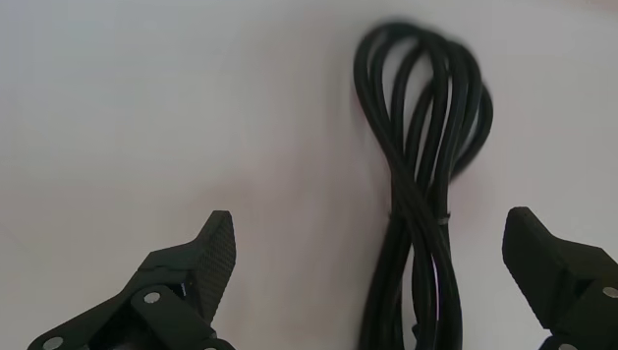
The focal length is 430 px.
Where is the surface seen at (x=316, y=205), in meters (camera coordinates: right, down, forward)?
(0.004, 0.014, 0.197)

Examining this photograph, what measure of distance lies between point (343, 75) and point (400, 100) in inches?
1.17

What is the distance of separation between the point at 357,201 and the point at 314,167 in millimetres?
25

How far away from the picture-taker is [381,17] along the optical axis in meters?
0.205

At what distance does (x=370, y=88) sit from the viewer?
19.0 cm

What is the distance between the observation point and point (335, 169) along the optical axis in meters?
0.199

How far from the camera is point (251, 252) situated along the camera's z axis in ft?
0.630

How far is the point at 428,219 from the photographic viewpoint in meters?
0.168

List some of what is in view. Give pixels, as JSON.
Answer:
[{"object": "cable", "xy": [422, 184]}]

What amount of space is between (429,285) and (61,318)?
0.153 metres

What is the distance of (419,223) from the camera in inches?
6.72

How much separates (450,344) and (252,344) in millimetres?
85

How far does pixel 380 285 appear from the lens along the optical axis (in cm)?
18.1

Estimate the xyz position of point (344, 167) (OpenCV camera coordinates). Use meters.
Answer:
(0.017, -0.003, 0.200)

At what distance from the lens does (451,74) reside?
0.189 metres
